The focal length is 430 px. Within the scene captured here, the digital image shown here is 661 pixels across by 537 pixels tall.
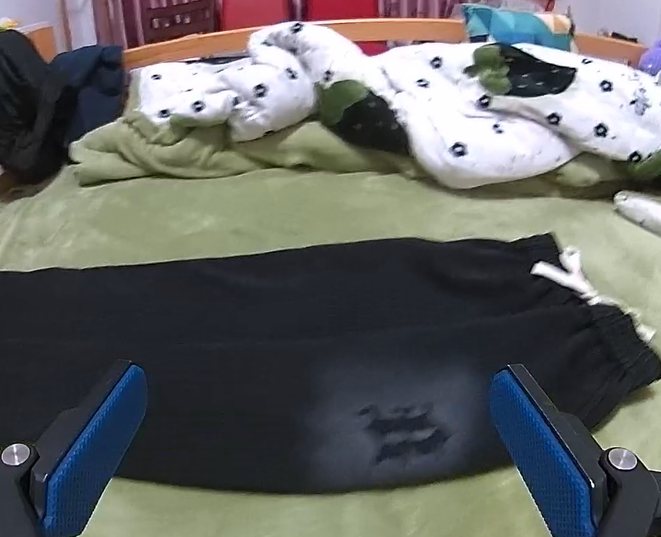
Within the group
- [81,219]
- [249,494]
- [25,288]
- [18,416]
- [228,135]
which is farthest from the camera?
[228,135]

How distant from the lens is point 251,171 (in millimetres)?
809

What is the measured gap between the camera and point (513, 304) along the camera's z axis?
0.44m

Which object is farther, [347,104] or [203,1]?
[203,1]

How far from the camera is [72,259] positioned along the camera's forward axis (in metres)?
0.60

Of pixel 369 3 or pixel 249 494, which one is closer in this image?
pixel 249 494

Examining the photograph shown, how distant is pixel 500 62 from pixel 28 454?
2.783ft

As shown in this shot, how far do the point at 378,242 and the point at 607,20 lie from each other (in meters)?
1.71

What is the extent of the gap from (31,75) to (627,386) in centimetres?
120.2

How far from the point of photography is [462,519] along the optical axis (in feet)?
0.90

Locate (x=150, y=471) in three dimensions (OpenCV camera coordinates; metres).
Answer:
(-0.150, 0.174, 0.309)

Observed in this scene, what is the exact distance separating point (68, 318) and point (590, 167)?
850 mm

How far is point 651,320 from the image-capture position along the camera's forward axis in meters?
0.41

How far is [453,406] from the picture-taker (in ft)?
1.11

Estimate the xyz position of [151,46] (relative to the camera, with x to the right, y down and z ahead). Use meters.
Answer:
(-0.480, -0.593, 0.960)

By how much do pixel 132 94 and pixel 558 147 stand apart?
38.34 inches

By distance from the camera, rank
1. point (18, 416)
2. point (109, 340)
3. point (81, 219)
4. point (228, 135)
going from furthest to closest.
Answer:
point (228, 135)
point (81, 219)
point (109, 340)
point (18, 416)

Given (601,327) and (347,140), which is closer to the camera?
(601,327)

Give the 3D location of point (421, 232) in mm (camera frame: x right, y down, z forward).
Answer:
(130, -50, 601)

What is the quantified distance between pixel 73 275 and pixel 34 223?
0.29 meters

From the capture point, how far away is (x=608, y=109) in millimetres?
589

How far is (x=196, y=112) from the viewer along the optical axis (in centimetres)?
74.4

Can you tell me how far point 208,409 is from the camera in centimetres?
35.1
